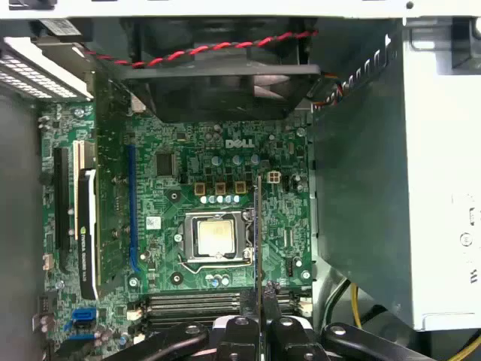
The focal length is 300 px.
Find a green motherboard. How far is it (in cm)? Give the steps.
Location: (198, 171)
Edges: (44, 220), (310, 214)
Size in pixels = √((310 - 44)² + (220 - 214)²) = 266 px
Physical size ≈ 24.2 cm
Depth = focal length × physical size / size in pixels = 300 × 24.2 / 266 = 27.3 cm
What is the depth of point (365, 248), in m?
0.18
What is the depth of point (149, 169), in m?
0.27
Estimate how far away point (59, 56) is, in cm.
17.8
